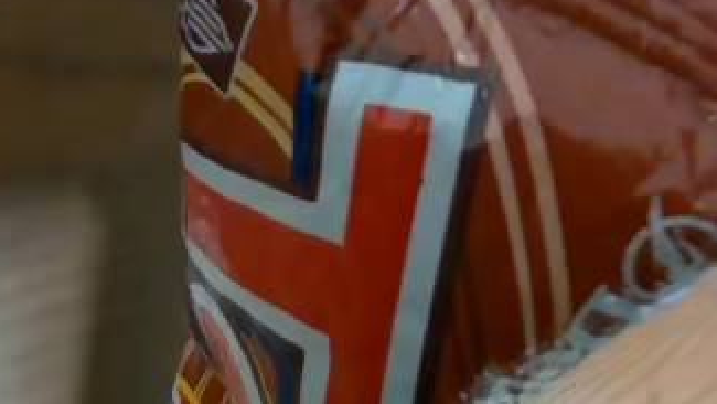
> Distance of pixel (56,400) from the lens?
Its depth is about 5.1 in.
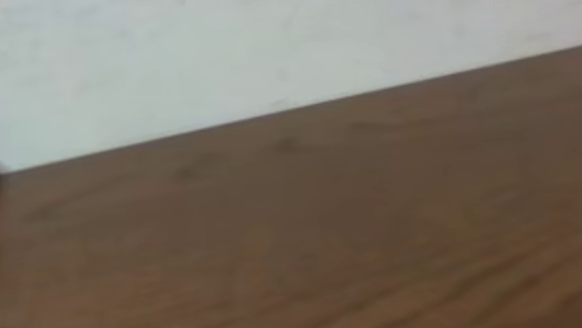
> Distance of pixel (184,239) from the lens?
Its depth is about 17.0 in.
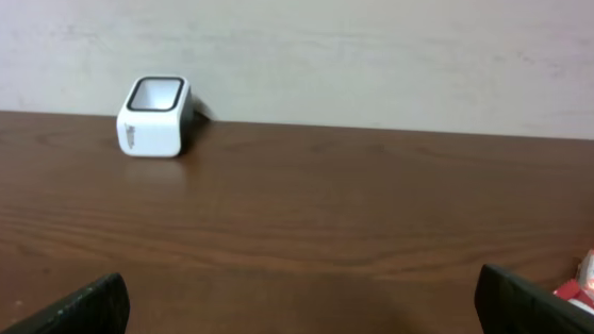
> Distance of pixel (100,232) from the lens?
Its depth is about 14.1 in.
